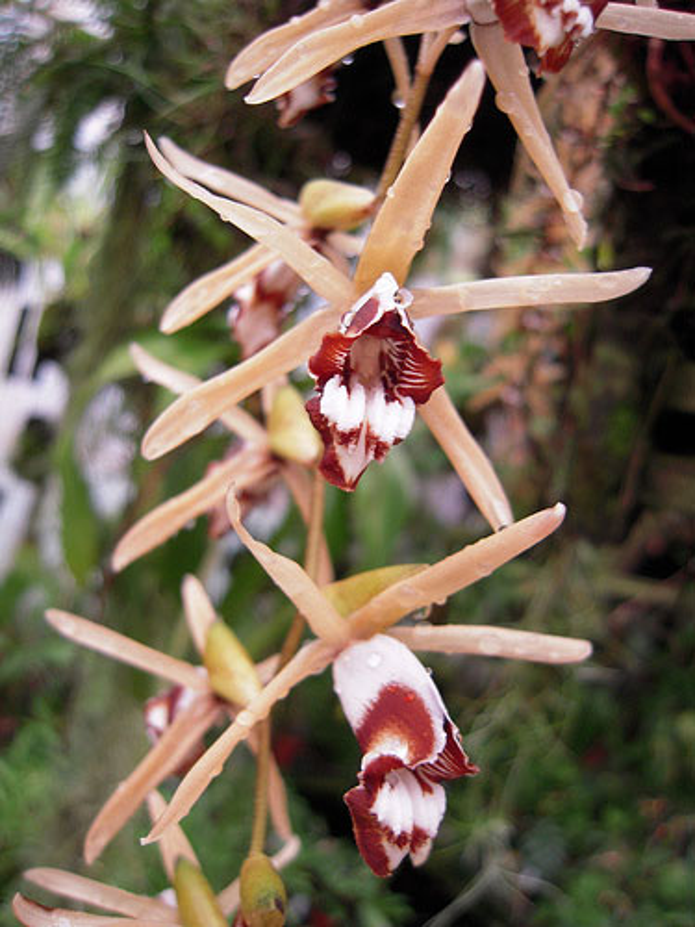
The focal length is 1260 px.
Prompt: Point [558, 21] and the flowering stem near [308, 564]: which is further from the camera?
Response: The flowering stem near [308, 564]

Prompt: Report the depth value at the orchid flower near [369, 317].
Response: Roughly 94 millimetres

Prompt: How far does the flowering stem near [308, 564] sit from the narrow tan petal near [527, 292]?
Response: Roughly 33 millimetres

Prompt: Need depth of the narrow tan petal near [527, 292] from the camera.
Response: Roughly 100 millimetres

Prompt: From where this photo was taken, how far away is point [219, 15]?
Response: Roughly 155 millimetres

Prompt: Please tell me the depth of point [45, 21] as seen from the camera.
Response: Roughly 155 millimetres

